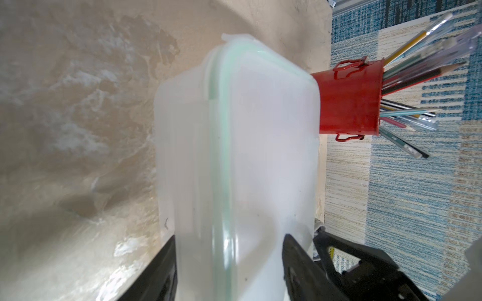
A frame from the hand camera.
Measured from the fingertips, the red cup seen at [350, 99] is 21.3 cm away.
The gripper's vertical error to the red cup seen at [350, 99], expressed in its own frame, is 4.2 cm up.
